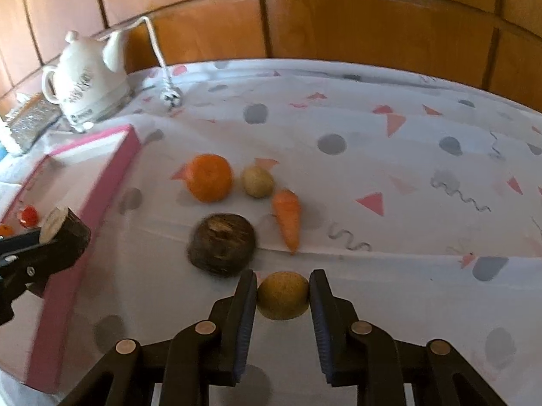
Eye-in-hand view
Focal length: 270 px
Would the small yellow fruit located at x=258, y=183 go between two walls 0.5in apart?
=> No.
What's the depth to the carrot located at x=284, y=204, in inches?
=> 8in.
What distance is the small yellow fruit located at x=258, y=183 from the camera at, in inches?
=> 8in.
